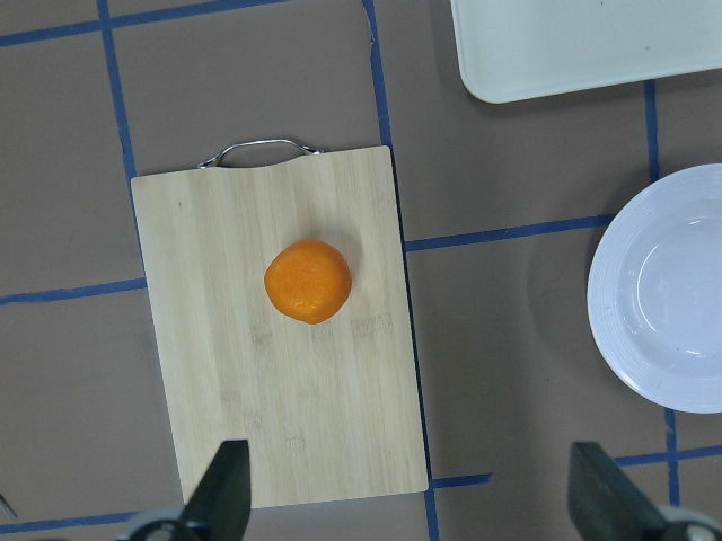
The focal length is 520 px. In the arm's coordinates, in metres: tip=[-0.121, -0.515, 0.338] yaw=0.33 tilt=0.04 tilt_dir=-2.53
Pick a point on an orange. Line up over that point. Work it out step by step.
Orange: pixel (307, 281)
Where the gripper would land: (391, 291)
Gap right in the image ≈ -0.071 m
Gap up in the image ≈ 0.019 m
Image right, in the arm's axes = (cos(yaw), sin(yaw)) = (cos(0.33), sin(0.33)) = (0.946, 0.324)
Image up, in the arm's axes = (-sin(yaw), cos(yaw)) = (-0.324, 0.946)
Move = gap right * image right + gap up * image up = -0.071 * (0.946, 0.324) + 0.019 * (-0.324, 0.946) = (-0.073, -0.005) m
New position = tip + move = (-0.121, -0.515) + (-0.073, -0.005) = (-0.194, -0.520) m
Distance to move = sqrt((-0.073)^2 + (-0.005)^2) = 0.073 m
Lined up before the move (within 0.02 m)? 0.073 >= 0.02, so no
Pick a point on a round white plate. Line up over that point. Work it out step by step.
Round white plate: pixel (656, 275)
Where the gripper would land: (391, 291)
Gap right in the image ≈ 0.246 m
Gap up in the image ≈ 0.015 m
Image right, in the arm's axes = (cos(yaw), sin(yaw)) = (cos(0.33), sin(0.33)) = (0.946, 0.324)
Image up, in the arm's axes = (-sin(yaw), cos(yaw)) = (-0.324, 0.946)
Move = gap right * image right + gap up * image up = 0.246 * (0.946, 0.324) + 0.015 * (-0.324, 0.946) = (0.228, 0.094) m
New position = tip + move = (-0.121, -0.515) + (0.228, 0.094) = (0.107, -0.421) m
Distance to move = sqrt(0.228^2 + 0.094^2) = 0.247 m
Lined up before the move (within 0.02 m)? 0.247 >= 0.02, so no
